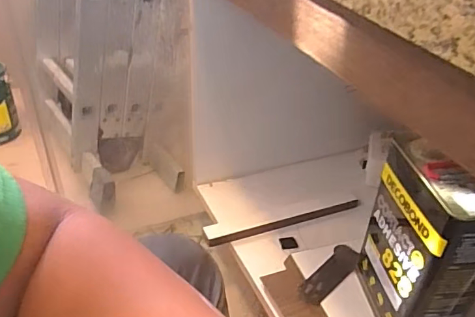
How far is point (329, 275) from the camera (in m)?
0.752
